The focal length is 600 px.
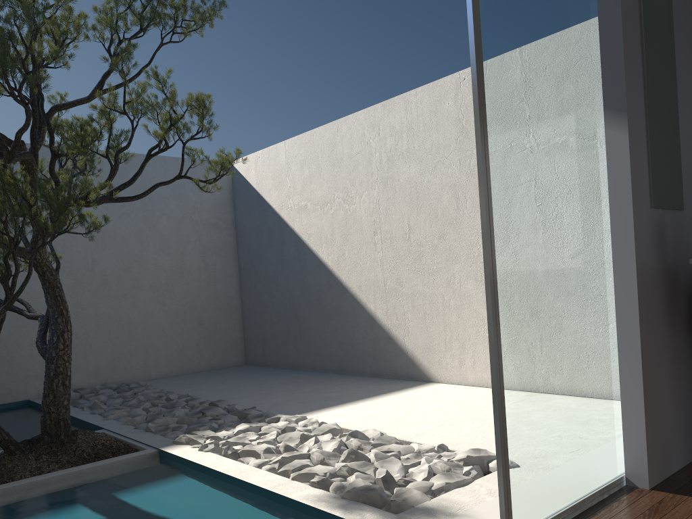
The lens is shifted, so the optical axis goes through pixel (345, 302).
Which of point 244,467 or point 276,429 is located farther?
point 276,429

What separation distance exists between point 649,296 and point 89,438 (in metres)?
3.46

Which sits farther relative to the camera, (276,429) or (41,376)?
(41,376)

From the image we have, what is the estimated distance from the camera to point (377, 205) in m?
6.05

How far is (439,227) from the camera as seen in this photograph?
5.47m

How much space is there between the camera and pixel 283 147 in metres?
7.17

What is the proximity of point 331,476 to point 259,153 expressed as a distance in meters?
5.39

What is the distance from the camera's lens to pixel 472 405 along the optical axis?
4508 mm

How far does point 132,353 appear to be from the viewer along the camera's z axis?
7142 mm

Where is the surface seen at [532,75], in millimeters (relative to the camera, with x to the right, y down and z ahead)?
(706, -859, 2257)

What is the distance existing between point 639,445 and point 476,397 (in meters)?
2.24

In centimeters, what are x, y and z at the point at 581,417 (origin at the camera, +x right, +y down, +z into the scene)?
(96, 47, 243)

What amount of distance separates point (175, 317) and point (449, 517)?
5.74 metres

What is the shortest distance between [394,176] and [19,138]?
360 centimetres

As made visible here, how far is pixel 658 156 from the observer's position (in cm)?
269

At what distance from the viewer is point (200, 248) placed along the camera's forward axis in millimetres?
7765

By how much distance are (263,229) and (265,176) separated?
658 mm

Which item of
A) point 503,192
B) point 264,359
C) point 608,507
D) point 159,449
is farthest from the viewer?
point 264,359

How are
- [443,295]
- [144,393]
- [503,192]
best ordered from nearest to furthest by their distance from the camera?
[503,192] → [443,295] → [144,393]

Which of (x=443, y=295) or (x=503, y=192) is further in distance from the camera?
(x=443, y=295)

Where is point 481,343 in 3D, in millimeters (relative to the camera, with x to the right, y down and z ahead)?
(1181, 355, 5211)

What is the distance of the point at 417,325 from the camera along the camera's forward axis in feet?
18.9

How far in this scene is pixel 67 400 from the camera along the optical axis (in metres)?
3.83
